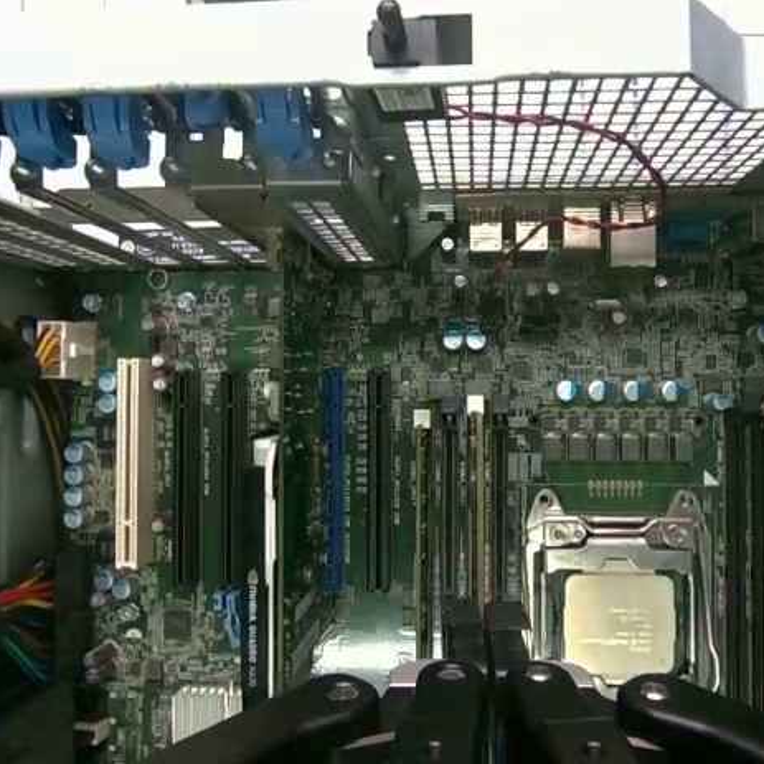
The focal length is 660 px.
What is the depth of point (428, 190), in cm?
23.6
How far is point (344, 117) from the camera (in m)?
0.17
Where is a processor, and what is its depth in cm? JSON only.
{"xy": [619, 616], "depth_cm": 25.7}
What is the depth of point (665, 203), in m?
0.24
